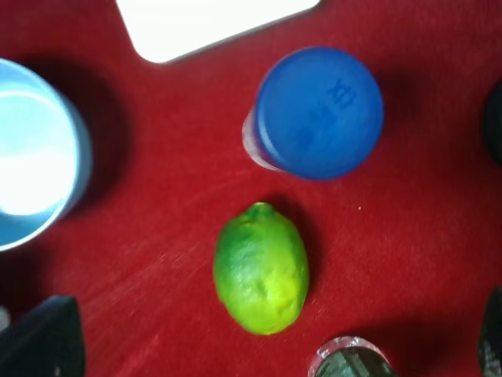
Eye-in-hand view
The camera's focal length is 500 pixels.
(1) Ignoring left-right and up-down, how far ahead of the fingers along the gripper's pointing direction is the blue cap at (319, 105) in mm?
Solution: 80
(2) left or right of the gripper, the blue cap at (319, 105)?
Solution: right
